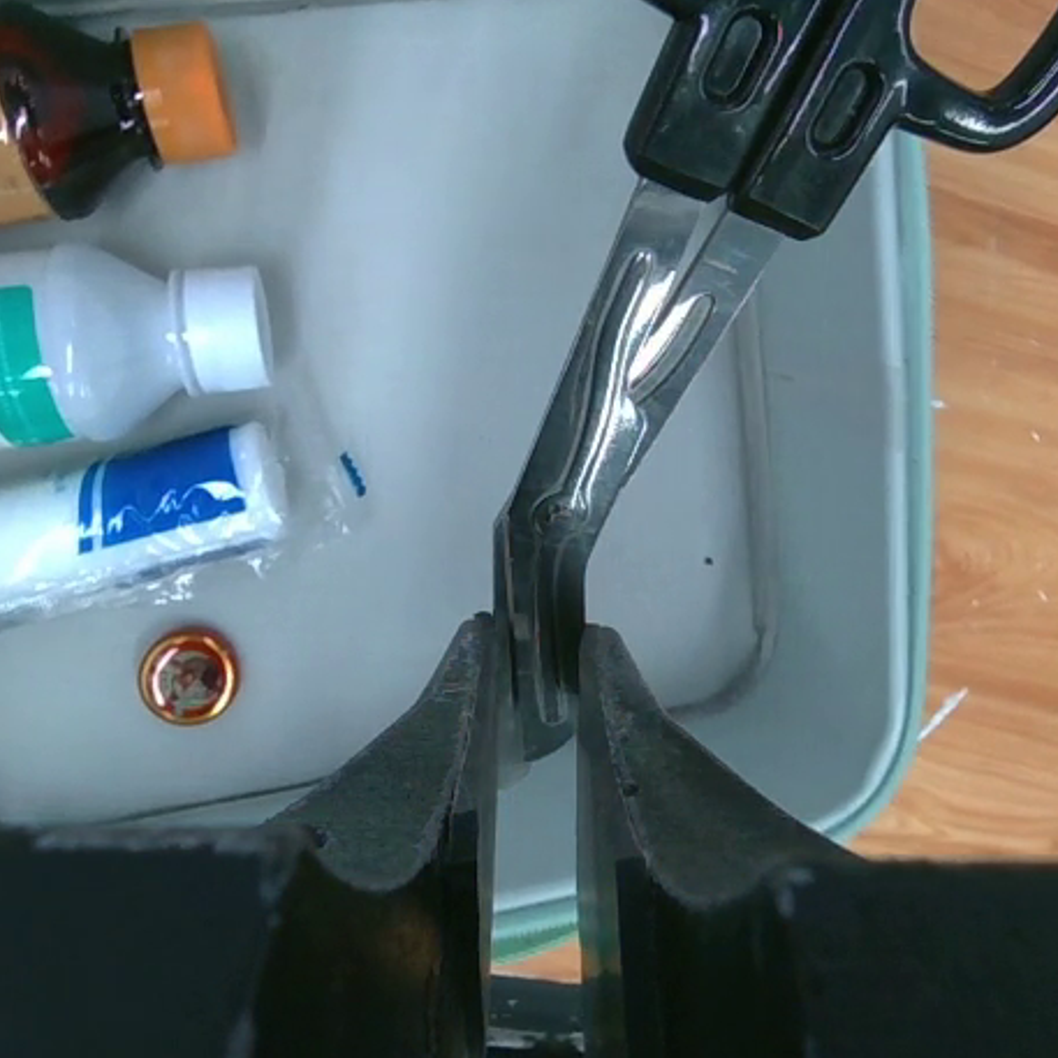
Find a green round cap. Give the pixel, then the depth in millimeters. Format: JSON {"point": null, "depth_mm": null}
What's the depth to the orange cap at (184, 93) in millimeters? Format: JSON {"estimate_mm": 213}
